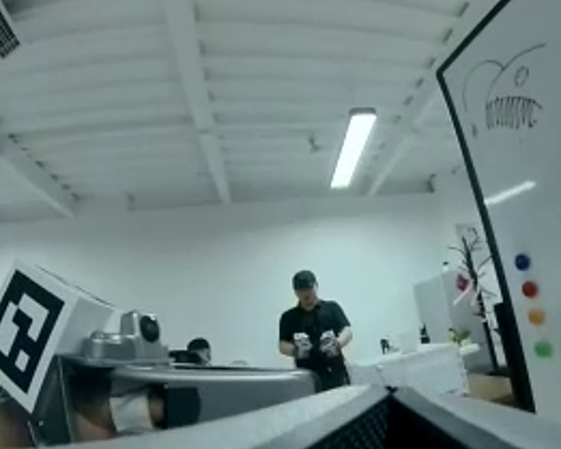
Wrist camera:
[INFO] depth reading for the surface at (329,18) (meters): 1.81
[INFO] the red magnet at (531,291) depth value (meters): 0.44
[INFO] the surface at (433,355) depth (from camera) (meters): 1.19
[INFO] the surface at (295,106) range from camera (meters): 2.62
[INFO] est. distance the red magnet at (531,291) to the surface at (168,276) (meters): 3.60
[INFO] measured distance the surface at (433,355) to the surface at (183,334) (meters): 2.82
